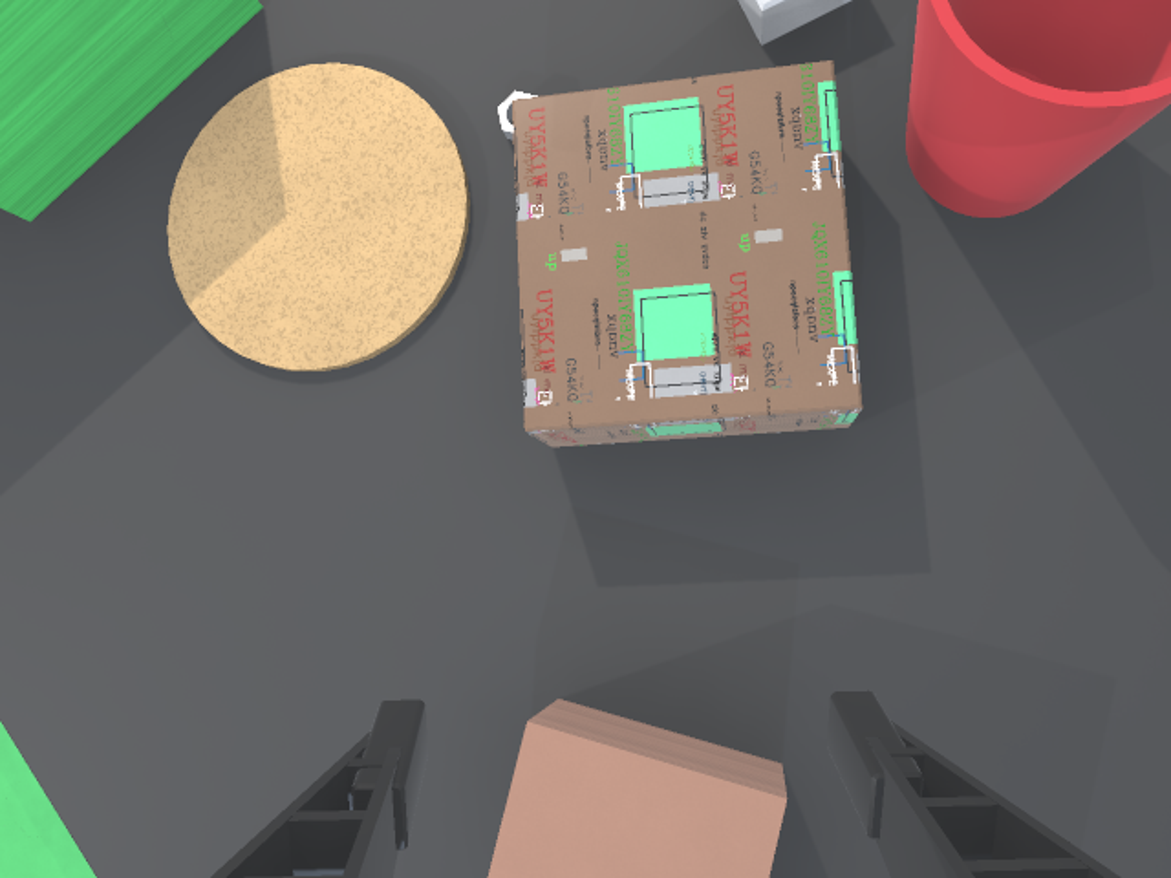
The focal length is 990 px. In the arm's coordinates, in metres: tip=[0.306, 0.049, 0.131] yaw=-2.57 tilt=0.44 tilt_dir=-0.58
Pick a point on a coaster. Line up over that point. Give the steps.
Coaster: at (319, 218)
Going straight down, the gripper lands at: (682, 651)
Offset right in the image ≈ -0.110 m
Offset up in the image ≈ 0.135 m
Image right, in the arm's axes = (cos(yaw), sin(yaw)) = (cos(-2.57), sin(-2.57)) = (-0.841, -0.541)
Image up, in the arm's axes = (-sin(yaw), cos(yaw)) = (0.541, -0.841)
Move = offset right · image right + offset up · image up = -0.110 · (-0.841, -0.541) + 0.135 · (0.541, -0.841) = (0.166, -0.054) m
Target = tip + move = (0.306, 0.049) + (0.166, -0.054) = (0.472, -0.005) m
Length of the move = √(0.166² + (-0.054)²) = 0.175 m
Lined up before moving (within 0.02 m)? 0.175 ≥ 0.02, so no
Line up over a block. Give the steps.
Block: at (635, 803)
Going straight down, the gripper lands at: (682, 651)
Offset right in the image ≈ -0.009 m
Offset up in the image ≈ -0.032 m
Image right, in the arm's axes = (cos(yaw), sin(yaw)) = (cos(-2.57), sin(-2.57)) = (-0.841, -0.541)
Image up, in the arm's axes = (-sin(yaw), cos(yaw)) = (0.541, -0.841)
Move = offset right · image right + offset up · image up = -0.009 · (-0.841, -0.541) + (-0.032) · (0.541, -0.841) = (-0.010, 0.032) m
Target = tip + move = (0.306, 0.049) + (-0.010, 0.032) = (0.296, 0.081) m
Length of the move = √((-0.010)² + 0.032²) = 0.034 m
Lined up before moving (within 0.02 m)? 0.034 ≥ 0.02, so no
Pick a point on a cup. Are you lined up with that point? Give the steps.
Cup: at (1016, 123)
Going straight down, the gripper lands at: (682, 651)
Offset right in the image ≈ 0.079 m
Offset up in the image ≈ 0.116 m
Image right, in the arm's axes = (cos(yaw), sin(yaw)) = (cos(-2.57), sin(-2.57)) = (-0.841, -0.541)
Image up, in the arm's axes = (-sin(yaw), cos(yaw)) = (0.541, -0.841)
Move = offset right · image right + offset up · image up = 0.079 · (-0.841, -0.541) + 0.116 · (0.541, -0.841) = (-0.004, -0.140) m
Target = tip + move = (0.306, 0.049) + (-0.004, -0.140) = (0.302, -0.091) m
Length of the move = √((-0.004)² + (-0.140)²) = 0.140 m
Lined up (within 0.02 m)? 0.140 ≥ 0.02, so no
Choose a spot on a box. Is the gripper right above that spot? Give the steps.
Box: at (685, 258)
Going straight down, the gripper lands at: (682, 651)
Offset right in the image ≈ 0.007 m
Offset up in the image ≈ 0.103 m
Image right, in the arm's axes = (cos(yaw), sin(yaw)) = (cos(-2.57), sin(-2.57)) = (-0.841, -0.541)
Image up, in the arm's axes = (-sin(yaw), cos(yaw)) = (0.541, -0.841)
Move = offset right · image right + offset up · image up = 0.007 · (-0.841, -0.541) + 0.103 · (0.541, -0.841) = (0.050, -0.090) m
Target = tip + move = (0.306, 0.049) + (0.050, -0.090) = (0.356, -0.041) m
Length of the move = √(0.050² + (-0.090)²) = 0.103 m
Lined up (within 0.02 m)? 0.103 ≥ 0.02, so no
